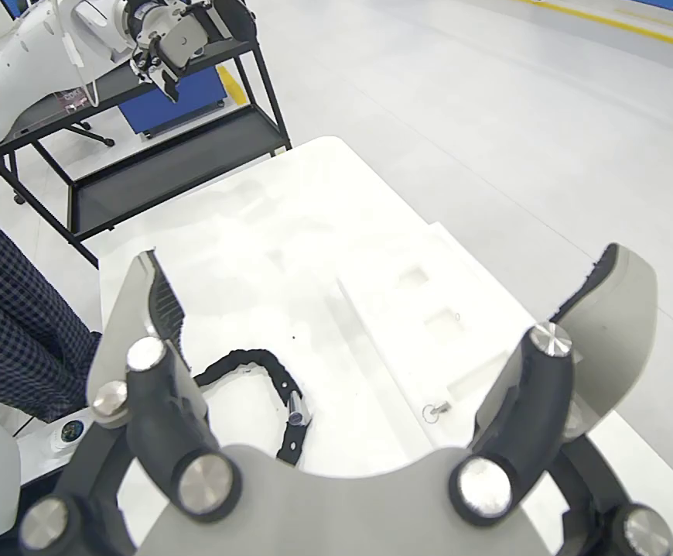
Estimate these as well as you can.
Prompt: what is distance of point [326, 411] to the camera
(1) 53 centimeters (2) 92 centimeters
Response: 1

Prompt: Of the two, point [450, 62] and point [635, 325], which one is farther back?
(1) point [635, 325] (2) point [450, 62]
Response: 2

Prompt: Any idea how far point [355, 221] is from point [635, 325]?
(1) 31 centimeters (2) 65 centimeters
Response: 2

